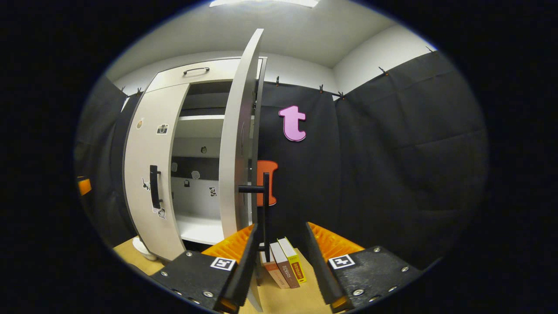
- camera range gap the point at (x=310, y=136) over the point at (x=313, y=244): 0.949 m
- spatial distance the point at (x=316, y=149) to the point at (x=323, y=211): 0.541 m
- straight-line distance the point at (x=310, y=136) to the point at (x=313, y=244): 1.013 m
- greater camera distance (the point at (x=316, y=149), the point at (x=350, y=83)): the point at (x=350, y=83)
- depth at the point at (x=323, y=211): 0.959 m
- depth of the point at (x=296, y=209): 0.919 m
